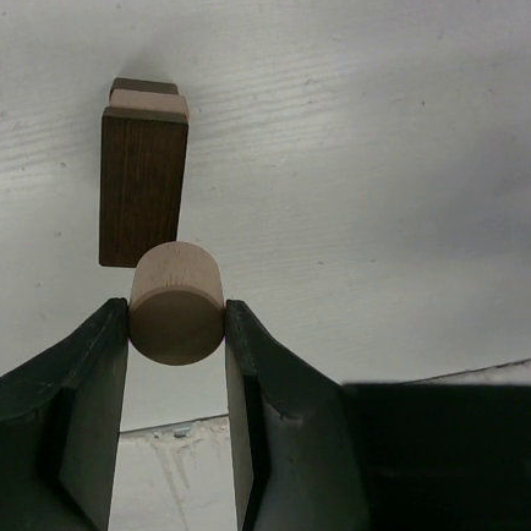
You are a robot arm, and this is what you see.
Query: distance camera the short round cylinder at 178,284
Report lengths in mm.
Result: 135 millimetres
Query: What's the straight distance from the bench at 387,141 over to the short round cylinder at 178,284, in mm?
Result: 175 millimetres
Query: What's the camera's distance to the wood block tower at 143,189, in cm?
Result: 17.4 centimetres
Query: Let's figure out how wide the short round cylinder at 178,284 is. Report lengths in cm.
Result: 2.8 centimetres
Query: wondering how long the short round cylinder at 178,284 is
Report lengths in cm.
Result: 3.9 centimetres
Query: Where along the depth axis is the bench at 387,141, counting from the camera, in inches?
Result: 10.1 inches
